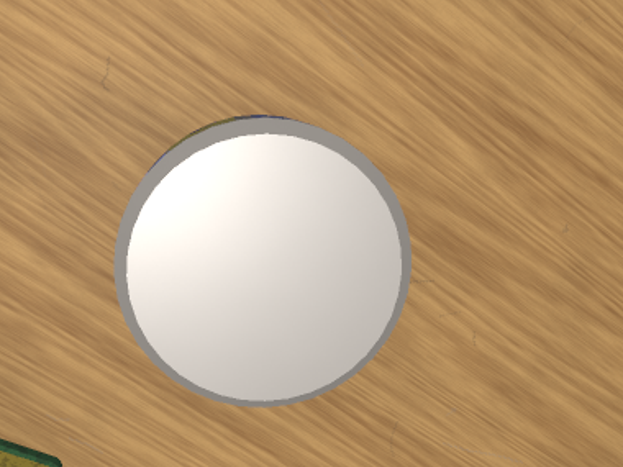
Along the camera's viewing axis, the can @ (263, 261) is 0.190 meters out.
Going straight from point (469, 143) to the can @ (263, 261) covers 0.083 meters.
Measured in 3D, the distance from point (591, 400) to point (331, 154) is 0.143 meters.
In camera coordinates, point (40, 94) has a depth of 0.206 meters.
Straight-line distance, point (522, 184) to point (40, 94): 0.156 meters.
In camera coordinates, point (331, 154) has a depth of 0.187 meters.
